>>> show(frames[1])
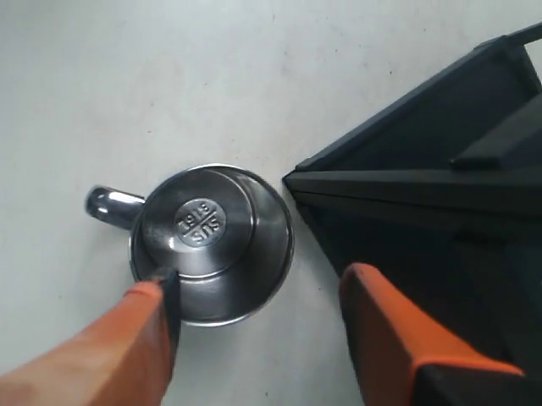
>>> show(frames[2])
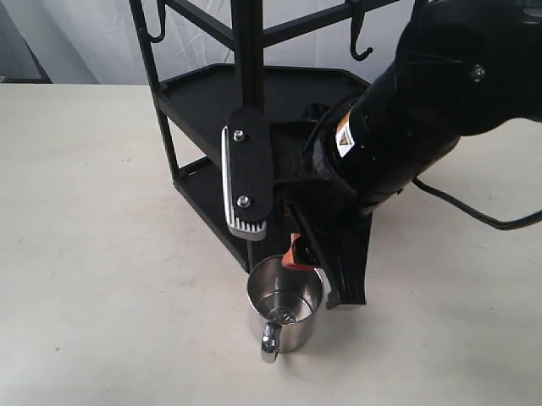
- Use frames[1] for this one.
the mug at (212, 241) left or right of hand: left
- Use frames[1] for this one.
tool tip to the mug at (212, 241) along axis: 14.9 centimetres
